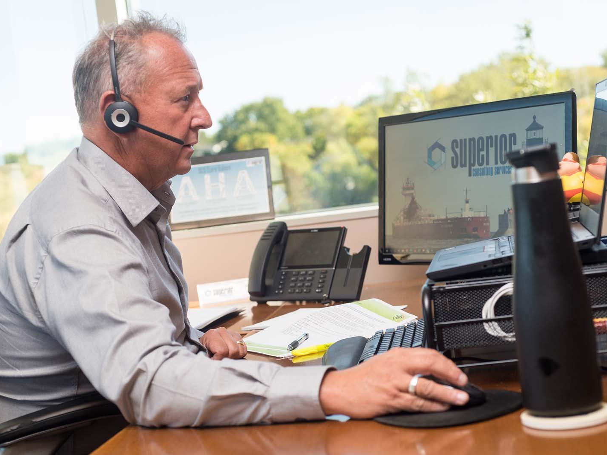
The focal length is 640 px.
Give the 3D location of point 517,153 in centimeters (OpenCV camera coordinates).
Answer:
(21, -7, 64)

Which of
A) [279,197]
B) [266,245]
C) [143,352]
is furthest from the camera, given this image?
[279,197]

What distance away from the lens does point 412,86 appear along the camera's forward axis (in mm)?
2278

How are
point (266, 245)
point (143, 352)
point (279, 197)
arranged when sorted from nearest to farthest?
point (143, 352) < point (266, 245) < point (279, 197)

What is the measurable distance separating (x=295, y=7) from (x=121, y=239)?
162cm

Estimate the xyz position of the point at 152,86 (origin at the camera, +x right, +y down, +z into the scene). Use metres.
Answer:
(-0.29, -0.27, 1.23)

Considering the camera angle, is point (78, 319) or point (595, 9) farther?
point (595, 9)

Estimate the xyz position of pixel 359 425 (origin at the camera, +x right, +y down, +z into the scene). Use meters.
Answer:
(0.07, 0.23, 0.75)

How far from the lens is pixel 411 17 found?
226cm

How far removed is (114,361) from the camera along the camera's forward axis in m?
0.83

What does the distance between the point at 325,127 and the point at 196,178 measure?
1.68 ft

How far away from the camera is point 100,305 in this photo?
0.86m

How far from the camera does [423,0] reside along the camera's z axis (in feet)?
7.38

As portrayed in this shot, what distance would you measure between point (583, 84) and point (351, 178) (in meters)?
0.84

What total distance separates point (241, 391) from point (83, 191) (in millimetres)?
484

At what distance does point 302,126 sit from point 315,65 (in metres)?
0.23

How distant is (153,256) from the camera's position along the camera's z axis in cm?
129

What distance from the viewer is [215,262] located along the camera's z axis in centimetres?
216

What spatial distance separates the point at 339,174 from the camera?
2360 mm

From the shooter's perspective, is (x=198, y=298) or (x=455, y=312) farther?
(x=198, y=298)

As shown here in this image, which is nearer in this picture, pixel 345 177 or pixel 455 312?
pixel 455 312

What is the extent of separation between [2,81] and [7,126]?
167mm

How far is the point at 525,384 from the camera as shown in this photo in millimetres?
662
